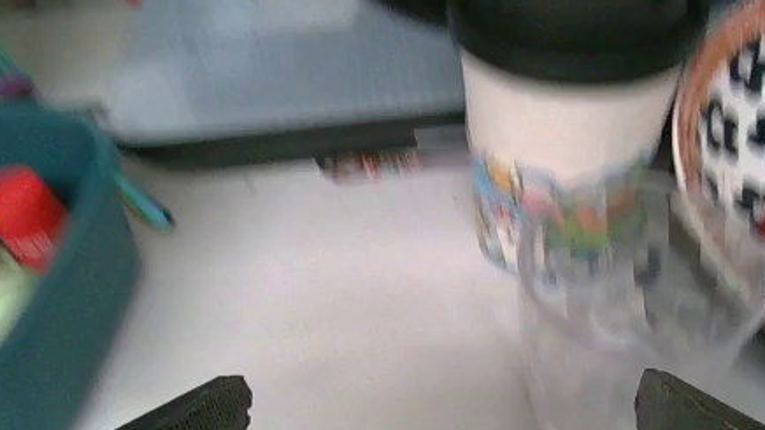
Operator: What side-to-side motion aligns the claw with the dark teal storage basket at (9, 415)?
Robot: About 0.133 m to the left, I think.
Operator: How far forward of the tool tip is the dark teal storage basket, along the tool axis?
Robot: Around 0.032 m to go.
